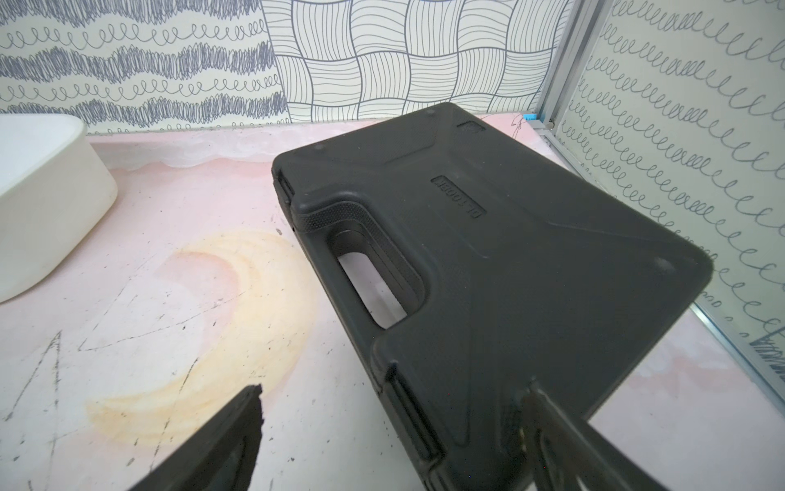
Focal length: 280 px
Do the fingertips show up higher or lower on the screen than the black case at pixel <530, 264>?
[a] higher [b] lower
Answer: [b]
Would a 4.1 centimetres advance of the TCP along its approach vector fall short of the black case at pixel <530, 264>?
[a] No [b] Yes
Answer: [b]
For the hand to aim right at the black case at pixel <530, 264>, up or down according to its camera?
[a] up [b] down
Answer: [a]
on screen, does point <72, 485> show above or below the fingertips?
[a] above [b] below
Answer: [b]
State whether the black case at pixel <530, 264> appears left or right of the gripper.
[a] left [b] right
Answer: [b]
